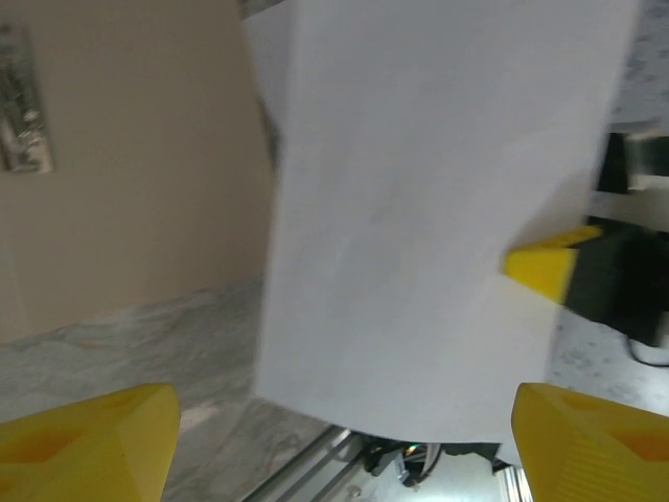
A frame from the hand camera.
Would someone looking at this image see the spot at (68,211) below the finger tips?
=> No
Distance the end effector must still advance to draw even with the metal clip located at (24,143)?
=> About 0.204 m
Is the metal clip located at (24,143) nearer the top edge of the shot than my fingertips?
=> Yes
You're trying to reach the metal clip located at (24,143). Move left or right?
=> Left
